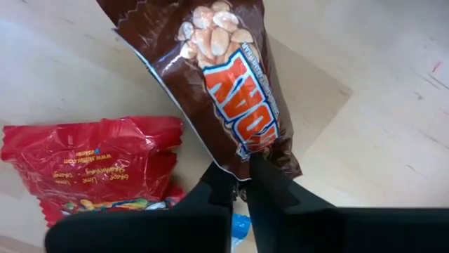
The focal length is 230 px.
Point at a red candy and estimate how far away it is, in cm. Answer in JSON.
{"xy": [98, 161], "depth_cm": 9.3}
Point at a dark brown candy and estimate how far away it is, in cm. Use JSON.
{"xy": [224, 77], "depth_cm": 7.3}
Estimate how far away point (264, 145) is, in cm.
8.8
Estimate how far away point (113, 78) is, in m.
0.09
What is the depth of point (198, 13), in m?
0.07
